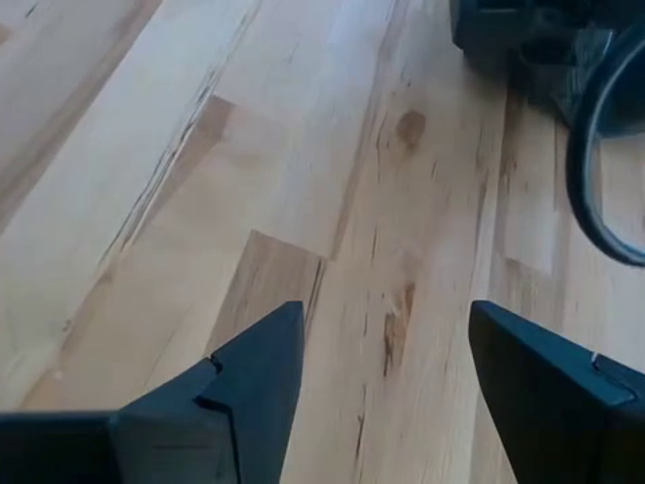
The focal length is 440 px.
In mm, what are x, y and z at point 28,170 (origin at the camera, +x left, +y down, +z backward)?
(121, -30, -190)

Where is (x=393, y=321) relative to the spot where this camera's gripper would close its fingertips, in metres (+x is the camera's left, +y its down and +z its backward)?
(-0.016, 0.020, -0.106)

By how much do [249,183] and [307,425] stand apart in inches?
4.53

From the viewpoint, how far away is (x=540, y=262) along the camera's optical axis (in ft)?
0.843

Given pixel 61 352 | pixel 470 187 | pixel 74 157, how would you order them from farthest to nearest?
pixel 470 187, pixel 74 157, pixel 61 352

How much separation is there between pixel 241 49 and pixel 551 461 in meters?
0.243

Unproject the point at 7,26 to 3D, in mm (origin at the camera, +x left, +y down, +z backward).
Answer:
(143, -98, -210)

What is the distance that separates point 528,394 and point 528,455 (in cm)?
1.1

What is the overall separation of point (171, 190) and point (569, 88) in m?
0.260

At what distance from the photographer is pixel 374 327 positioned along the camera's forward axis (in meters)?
0.210

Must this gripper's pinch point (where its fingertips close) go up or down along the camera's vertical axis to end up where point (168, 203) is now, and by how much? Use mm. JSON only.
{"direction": "up", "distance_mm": 37}

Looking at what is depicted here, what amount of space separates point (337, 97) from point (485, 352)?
0.645 feet

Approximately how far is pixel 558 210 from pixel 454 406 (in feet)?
0.507

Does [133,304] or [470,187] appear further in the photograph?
[470,187]

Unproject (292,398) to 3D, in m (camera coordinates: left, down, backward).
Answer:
(0.006, 0.033, -0.091)

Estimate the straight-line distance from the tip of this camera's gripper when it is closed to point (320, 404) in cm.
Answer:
9.8

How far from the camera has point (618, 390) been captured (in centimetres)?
6.0

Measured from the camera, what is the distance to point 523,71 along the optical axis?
0.320 meters

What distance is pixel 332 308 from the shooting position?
0.679ft

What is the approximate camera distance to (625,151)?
32.6 centimetres

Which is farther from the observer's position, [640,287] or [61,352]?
[640,287]

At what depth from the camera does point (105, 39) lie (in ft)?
0.732

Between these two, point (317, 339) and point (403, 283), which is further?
point (403, 283)

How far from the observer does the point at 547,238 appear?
0.266m

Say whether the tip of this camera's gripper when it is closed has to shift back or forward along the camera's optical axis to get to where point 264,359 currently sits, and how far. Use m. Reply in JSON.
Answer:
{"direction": "back", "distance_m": 0.034}

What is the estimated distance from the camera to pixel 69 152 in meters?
0.197

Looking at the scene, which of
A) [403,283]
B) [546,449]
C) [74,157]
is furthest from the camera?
[403,283]
